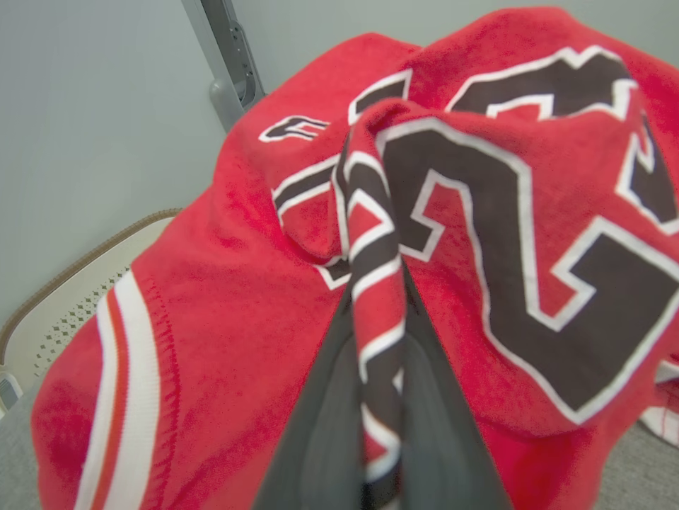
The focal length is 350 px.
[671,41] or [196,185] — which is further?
[196,185]

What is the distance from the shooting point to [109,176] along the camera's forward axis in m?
0.472

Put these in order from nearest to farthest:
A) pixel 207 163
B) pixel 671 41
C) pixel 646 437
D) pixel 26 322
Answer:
pixel 646 437 < pixel 671 41 < pixel 26 322 < pixel 207 163

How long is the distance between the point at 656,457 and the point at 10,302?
634 mm

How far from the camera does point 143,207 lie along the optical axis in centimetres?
53.1

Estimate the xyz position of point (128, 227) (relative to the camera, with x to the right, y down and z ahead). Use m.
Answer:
(-0.310, -0.042, 0.527)

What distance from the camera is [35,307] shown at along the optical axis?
477mm

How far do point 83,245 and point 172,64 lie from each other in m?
0.274

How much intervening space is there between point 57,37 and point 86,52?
2.8cm

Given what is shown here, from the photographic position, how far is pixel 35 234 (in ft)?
1.447

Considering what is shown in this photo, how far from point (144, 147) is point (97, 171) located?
0.065 m

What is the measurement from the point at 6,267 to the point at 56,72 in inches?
9.52

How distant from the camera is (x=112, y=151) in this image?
459 mm

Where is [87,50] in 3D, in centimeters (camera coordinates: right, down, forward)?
(-27.8, -22.5, 38.3)

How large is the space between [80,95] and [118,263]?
0.234m

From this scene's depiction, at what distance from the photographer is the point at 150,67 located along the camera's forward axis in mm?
439

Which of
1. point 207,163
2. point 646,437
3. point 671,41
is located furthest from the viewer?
point 207,163

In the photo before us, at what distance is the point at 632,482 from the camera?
0.097 meters

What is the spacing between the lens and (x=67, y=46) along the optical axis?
368 millimetres

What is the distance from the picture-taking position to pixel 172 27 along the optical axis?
43.3 centimetres

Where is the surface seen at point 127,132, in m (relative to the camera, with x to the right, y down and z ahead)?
(-0.275, -0.160, 0.460)

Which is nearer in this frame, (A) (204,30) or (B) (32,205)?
(B) (32,205)

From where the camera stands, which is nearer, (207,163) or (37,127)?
(37,127)
